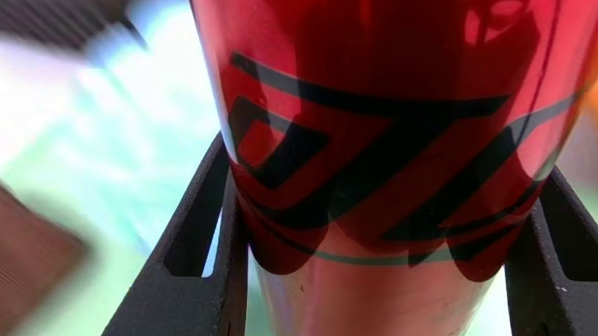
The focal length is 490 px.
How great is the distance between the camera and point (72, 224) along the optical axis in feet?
0.978

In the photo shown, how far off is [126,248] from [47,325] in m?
0.053

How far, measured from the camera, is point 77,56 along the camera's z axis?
0.404 meters

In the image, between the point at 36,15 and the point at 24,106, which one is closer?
the point at 36,15

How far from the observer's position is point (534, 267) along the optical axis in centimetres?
8.8

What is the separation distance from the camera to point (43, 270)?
240 mm

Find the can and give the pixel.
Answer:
(396,64)

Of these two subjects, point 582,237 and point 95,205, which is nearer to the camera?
point 582,237

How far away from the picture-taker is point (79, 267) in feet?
0.908

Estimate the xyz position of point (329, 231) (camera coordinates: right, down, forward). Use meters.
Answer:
(0.005, 0.011, 0.083)

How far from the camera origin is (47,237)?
0.241m

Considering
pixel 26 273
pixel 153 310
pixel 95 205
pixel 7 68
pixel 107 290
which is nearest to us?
pixel 153 310

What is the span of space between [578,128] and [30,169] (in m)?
0.357

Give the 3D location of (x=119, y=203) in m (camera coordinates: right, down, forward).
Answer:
(-0.109, 0.022, 0.304)

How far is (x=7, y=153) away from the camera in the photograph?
34.9cm

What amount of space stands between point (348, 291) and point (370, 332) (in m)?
0.015

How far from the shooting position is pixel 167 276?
0.086 meters

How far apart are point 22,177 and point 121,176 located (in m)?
0.071
